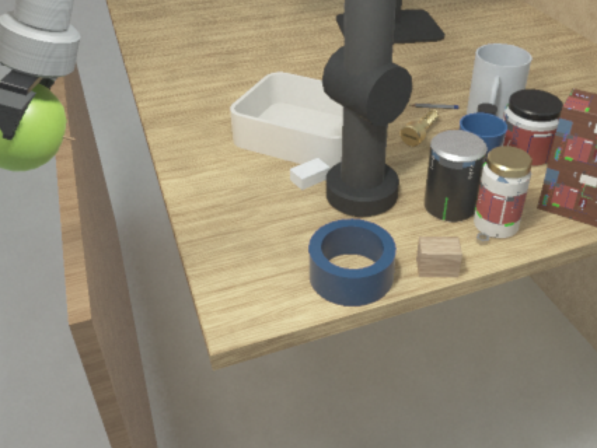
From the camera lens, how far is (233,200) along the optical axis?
3.030 feet

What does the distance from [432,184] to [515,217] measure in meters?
0.12

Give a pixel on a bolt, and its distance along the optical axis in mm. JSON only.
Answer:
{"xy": [418, 129], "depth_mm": 999}

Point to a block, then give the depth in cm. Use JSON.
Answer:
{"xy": [439, 256], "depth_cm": 77.0}

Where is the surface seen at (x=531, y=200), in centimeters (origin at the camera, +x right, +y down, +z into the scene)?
(33.9, -3.3, 90.7)

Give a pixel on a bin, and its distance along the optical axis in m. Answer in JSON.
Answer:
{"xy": [290, 109], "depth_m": 1.115}

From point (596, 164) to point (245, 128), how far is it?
0.51 m

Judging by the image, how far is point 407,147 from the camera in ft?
3.35

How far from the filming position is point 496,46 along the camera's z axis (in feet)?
3.47

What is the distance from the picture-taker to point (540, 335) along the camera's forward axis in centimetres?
162.6

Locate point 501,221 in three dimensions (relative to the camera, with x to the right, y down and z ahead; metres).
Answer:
(0.265, -0.003, 0.821)

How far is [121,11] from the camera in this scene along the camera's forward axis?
148.2 cm

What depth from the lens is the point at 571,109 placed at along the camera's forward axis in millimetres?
782

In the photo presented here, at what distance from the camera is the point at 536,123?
920 millimetres

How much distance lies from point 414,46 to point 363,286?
0.75 metres

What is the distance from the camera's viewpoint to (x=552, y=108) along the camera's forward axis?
3.023ft
